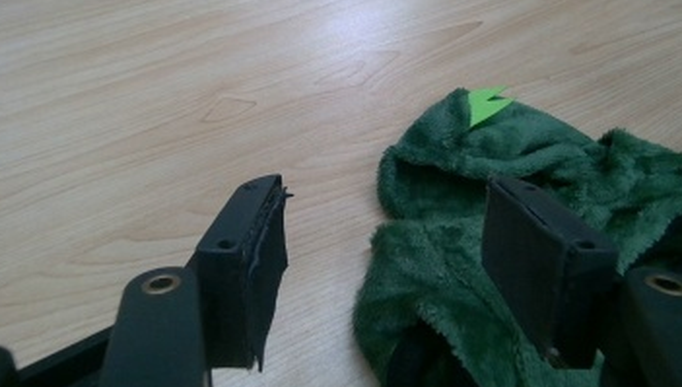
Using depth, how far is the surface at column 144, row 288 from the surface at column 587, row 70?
Estimated: 11.6 inches.
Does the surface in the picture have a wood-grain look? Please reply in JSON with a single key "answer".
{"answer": "yes"}
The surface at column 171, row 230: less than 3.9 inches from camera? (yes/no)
no
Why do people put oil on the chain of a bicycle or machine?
Oil reduces friction and wear and helps keep the chain from rusting.
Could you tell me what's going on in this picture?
A gripper with two black fingers is over a light wood-grain surface, with a crumpled, fuzzy dark green fabric item on the right that has a bright green jagged piece on it.
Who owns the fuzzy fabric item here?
Can't tell from the photo.
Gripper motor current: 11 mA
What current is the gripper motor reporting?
11 mA
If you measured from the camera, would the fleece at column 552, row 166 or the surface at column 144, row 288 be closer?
The surface at column 144, row 288 is nearer the lens.
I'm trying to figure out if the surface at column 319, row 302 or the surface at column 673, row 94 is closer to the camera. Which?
The surface at column 319, row 302 is closer.
